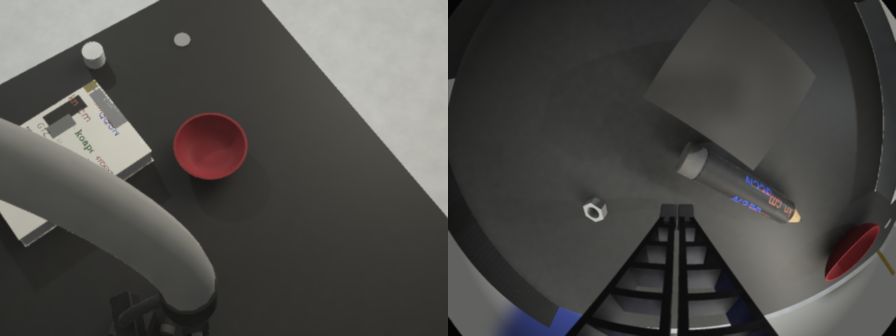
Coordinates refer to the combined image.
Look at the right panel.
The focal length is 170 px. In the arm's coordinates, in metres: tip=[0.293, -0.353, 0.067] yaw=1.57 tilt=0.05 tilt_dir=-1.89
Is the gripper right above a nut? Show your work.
Nut: pixel (594, 213)
Where the gripper would land: (678, 198)
Error right in the image ≈ -0.066 m
Error up in the image ≈ -0.017 m
Image right, in the arm's axes = (cos(yaw), sin(yaw)) = (cos(1.57), sin(1.57)) = (0.001, 1.000)
Image up, in the arm's axes = (-sin(yaw), cos(yaw)) = (-1.000, 0.001)
Move = error right · image right + error up · image up = -0.066 · (0.001, 1.000) + (-0.017) · (-1.000, 0.001) = (0.017, -0.066) m
Target = tip + move = (0.293, -0.353) + (0.017, -0.066) = (0.310, -0.419) m
Length of the move = √(0.017² + (-0.066)²) = 0.068 m
Lined up (within 0.02 m)? 0.068 ≥ 0.02, so no
